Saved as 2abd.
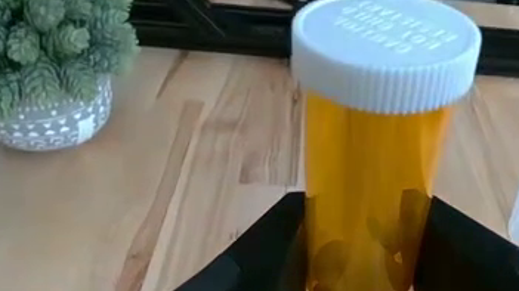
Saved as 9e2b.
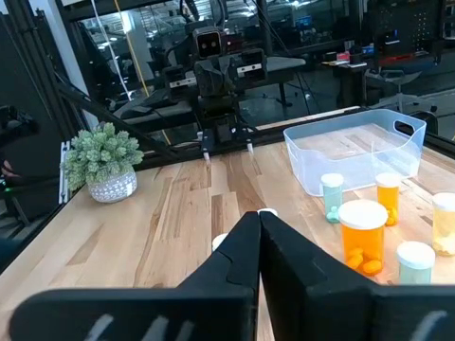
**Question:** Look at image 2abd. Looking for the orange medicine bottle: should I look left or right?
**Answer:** Right.

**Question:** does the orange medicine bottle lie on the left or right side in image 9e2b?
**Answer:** Right.

